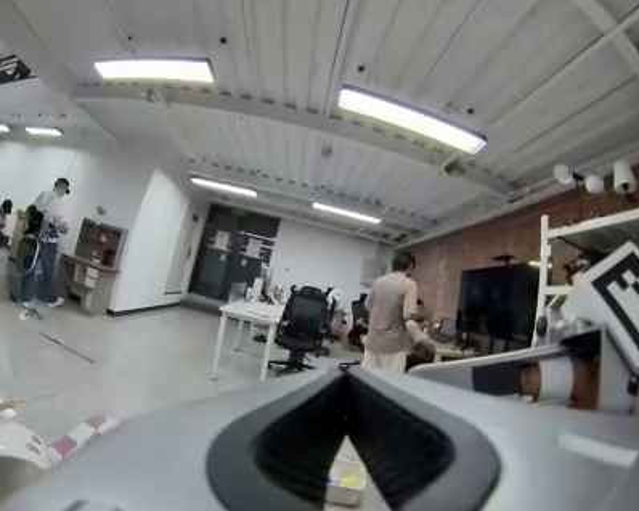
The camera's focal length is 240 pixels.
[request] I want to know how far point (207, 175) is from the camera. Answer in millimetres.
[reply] 4189 mm.
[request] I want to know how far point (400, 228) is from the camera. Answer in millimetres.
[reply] 4852 mm.
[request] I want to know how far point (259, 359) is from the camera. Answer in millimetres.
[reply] 3200 mm.
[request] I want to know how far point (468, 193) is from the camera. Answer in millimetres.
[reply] 3163 mm.
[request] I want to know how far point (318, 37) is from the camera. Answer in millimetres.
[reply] 1446 mm.
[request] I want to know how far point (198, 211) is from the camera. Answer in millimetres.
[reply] 5153 mm.
